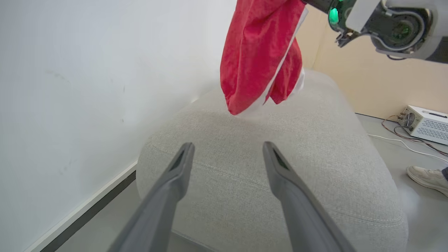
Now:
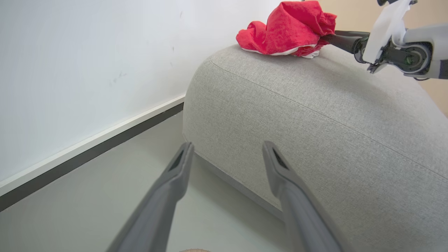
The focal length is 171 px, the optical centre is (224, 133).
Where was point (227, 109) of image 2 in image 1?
hidden
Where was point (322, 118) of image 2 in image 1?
[252, 185]
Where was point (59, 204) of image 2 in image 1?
out of view
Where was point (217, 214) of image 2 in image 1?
out of view
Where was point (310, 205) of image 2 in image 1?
on the gripper
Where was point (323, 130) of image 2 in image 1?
[254, 196]
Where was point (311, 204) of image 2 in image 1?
on the gripper
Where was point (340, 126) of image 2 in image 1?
[267, 190]
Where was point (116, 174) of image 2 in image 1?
out of view
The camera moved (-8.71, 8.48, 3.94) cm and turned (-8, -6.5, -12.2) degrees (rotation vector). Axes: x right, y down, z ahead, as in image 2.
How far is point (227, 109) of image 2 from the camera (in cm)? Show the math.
Same point in image 1: hidden, so can't triangulate
Depth ≈ 32.2 cm
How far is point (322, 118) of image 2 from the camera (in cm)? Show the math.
Same point in image 1: (252, 185)
Lens distortion: small
With the camera's turn undone = (252, 185) rotated by (8, 6.5, 12.2) degrees = (262, 167)
Shift in x = 262 - 322 = -60 px
Pixels from centre = 262 - 224 = 38 px
Depth = (focal length * move right - pixels from centre * move ahead) / shift = (171 * (-8.71) - 38 * 3.94) / (-60) = (-1489.41 - 149.72) / (-60) = -1639.13 / (-60) = 27.3 cm
